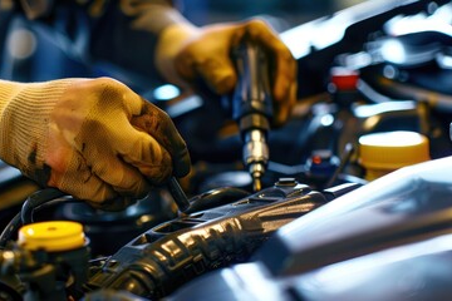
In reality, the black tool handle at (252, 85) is 39 millimetres wide.
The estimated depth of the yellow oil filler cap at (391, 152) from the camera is 1026 millimetres.
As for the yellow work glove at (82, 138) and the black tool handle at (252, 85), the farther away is the black tool handle.
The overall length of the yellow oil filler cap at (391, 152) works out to 62 millimetres.
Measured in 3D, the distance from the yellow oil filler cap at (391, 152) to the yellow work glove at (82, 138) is 271 millimetres.
